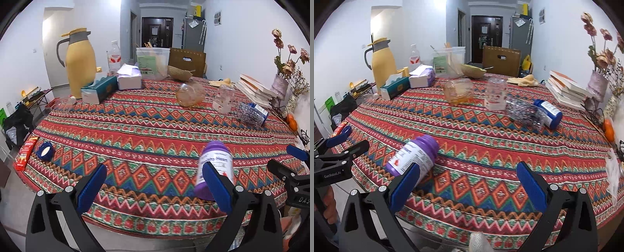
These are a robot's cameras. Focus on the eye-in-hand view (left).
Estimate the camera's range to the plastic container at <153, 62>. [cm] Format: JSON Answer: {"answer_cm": 52.0}
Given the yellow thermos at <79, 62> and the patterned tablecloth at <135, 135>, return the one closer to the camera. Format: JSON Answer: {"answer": "patterned tablecloth"}
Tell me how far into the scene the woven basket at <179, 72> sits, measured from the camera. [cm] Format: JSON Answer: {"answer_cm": 53.2}
